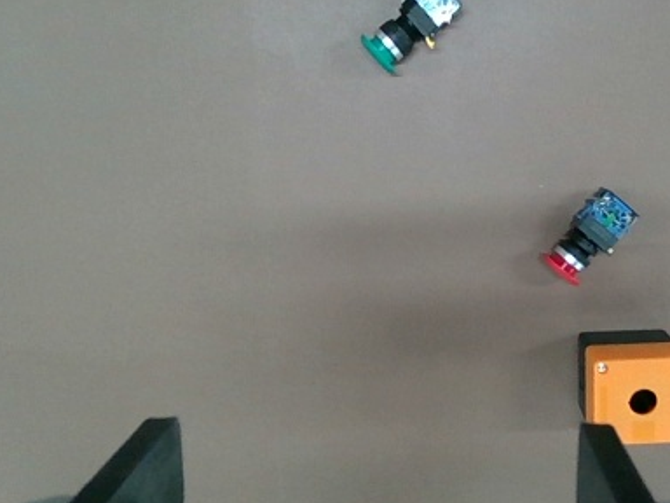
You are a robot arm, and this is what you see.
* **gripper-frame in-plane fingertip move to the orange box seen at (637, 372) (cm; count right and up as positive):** (17, -12)
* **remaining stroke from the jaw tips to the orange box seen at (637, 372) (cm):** 34
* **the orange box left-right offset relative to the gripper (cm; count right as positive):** 17
